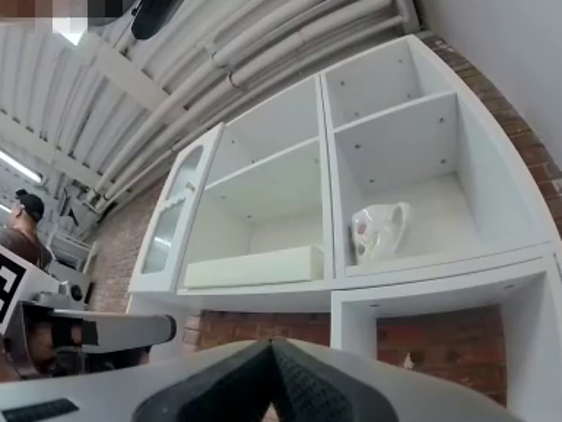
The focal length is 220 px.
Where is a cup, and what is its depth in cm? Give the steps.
Location: (380, 234)
Edges: (352, 236), (405, 231)
Size in the image = √((405 - 352)² + (236 - 231)²) = 53 px
Actual size ≈ 7.6 cm
Distance = focal length × actual size / size in the image = 220 × 7.6 / 53 = 31.5 cm
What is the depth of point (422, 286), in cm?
23.0
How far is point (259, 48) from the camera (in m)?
1.165
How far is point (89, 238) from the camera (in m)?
3.345
